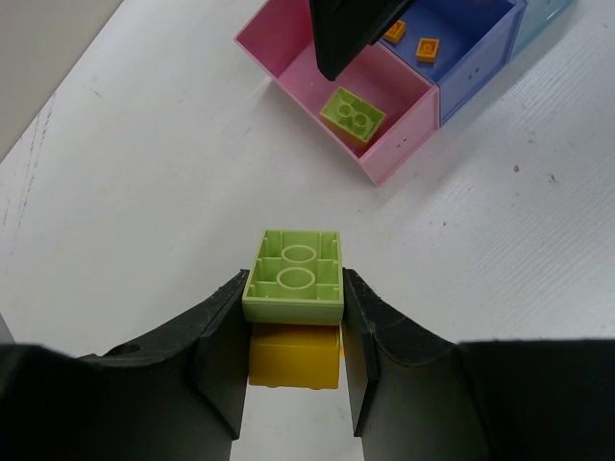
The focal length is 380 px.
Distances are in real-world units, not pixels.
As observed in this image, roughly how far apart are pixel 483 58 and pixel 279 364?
26.1 centimetres

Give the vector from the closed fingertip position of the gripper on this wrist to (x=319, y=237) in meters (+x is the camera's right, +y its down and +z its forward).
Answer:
(0.010, -0.015, 0.004)

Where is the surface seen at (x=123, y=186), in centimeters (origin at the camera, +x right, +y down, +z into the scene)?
(-21.8, -5.7, 43.7)

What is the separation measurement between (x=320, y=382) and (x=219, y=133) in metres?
0.333

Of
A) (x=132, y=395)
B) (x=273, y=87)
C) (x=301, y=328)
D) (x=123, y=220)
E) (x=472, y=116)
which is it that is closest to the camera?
(x=132, y=395)

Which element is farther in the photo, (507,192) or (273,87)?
(273,87)

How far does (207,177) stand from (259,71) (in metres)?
0.124

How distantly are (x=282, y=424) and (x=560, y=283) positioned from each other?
0.852ft

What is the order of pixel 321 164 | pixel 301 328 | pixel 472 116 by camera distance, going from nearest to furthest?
pixel 301 328
pixel 472 116
pixel 321 164

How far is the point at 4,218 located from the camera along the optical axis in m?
0.501

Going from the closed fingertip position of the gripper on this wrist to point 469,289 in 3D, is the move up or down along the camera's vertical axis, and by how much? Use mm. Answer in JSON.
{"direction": "down", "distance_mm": 27}

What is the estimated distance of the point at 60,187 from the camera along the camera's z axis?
472 mm

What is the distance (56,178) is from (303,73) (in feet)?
1.136

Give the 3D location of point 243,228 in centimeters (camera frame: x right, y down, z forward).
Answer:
(-6.7, -0.8, 37.7)

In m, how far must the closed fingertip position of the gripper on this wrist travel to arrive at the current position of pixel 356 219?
0.198

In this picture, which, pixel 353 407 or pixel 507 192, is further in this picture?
pixel 507 192

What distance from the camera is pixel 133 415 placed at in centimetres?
5.5

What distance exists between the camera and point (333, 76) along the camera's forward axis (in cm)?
21.4

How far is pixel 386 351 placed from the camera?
0.221ft

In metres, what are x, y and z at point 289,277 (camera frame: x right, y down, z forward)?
(-0.007, 0.015, 0.133)

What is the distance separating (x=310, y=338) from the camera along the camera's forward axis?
0.125 metres

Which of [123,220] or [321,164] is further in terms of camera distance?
[123,220]

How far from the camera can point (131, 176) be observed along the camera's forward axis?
0.435 m

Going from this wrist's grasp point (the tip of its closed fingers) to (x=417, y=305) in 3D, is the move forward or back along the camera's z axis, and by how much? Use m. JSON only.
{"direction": "forward", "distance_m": 0.164}

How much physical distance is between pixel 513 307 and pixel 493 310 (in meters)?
0.015

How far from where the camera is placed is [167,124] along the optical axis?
0.426 meters

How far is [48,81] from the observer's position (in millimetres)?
484
